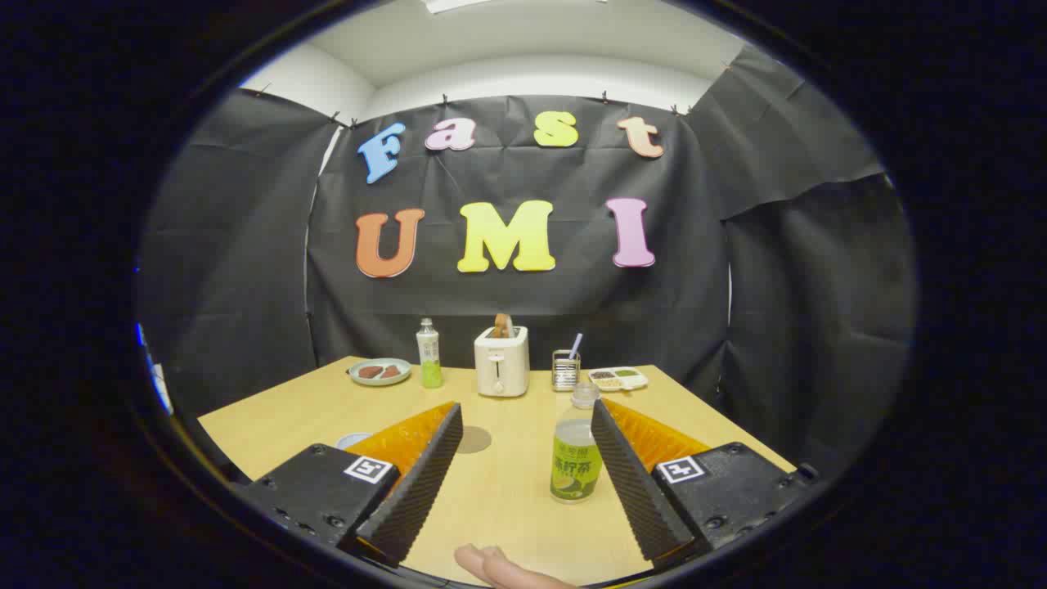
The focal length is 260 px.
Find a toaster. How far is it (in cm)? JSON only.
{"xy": [501, 361], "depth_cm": 59.3}
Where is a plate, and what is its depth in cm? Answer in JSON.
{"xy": [380, 371], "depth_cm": 65.3}
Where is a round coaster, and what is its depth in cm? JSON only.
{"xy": [473, 439], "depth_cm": 40.0}
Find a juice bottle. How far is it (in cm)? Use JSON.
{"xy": [575, 450], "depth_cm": 22.4}
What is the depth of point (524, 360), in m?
0.63
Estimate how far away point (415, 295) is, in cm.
85.6
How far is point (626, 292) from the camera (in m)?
0.87
